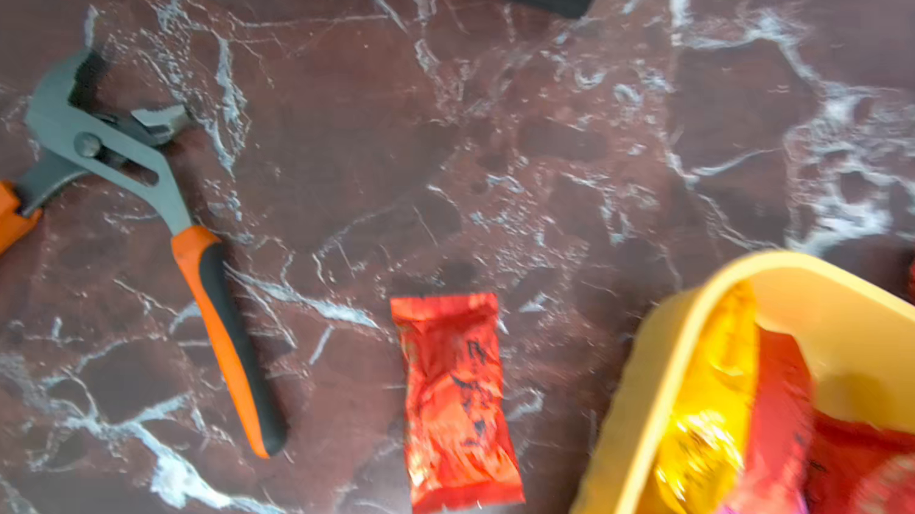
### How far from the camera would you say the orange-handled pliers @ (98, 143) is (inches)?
~7.6 in.

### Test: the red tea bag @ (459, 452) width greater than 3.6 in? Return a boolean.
False

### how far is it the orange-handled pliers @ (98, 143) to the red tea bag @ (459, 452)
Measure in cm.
~21.8 cm.

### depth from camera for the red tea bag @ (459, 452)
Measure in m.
~0.189 m.

